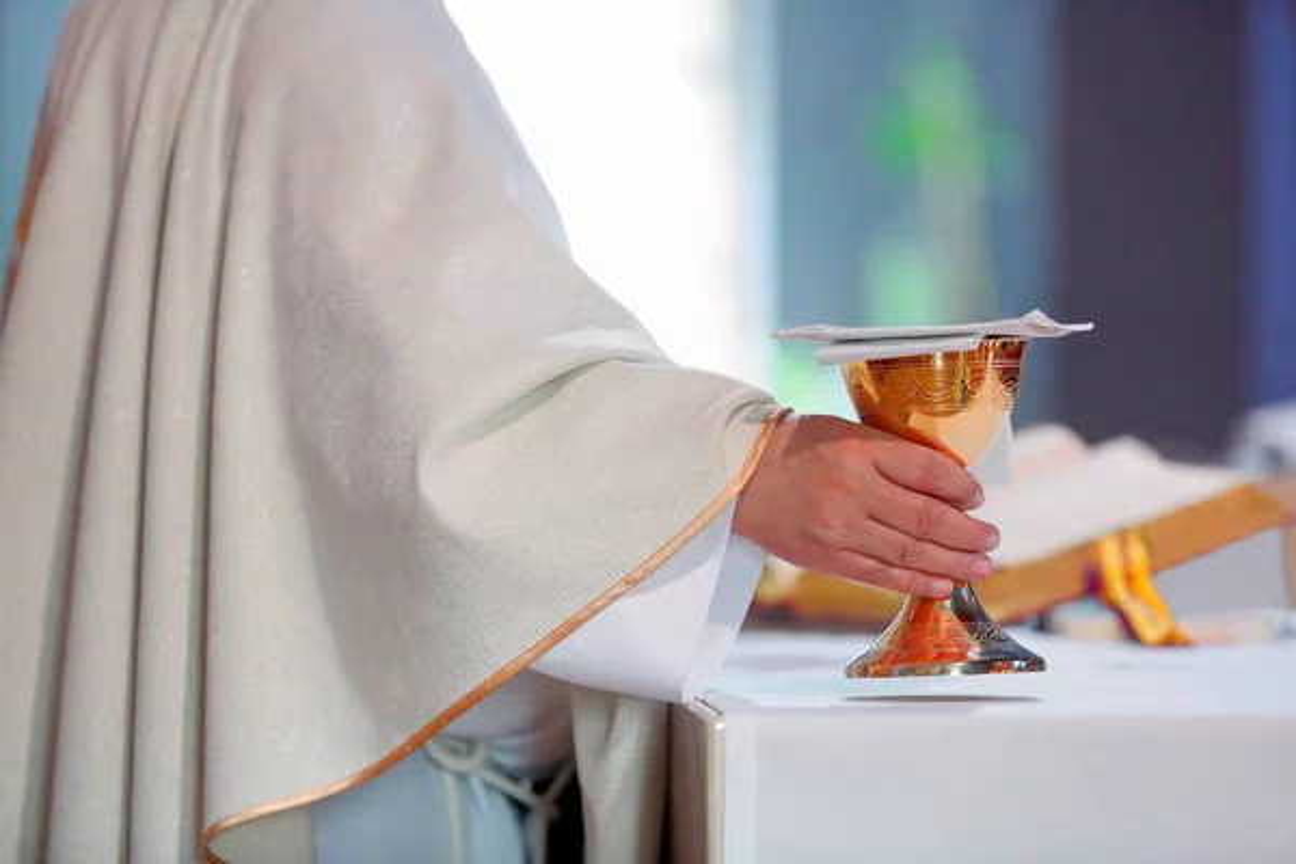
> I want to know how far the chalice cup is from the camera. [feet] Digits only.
5.7
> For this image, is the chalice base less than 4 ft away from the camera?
No.
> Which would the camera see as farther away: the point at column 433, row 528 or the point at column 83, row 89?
point at column 83, row 89
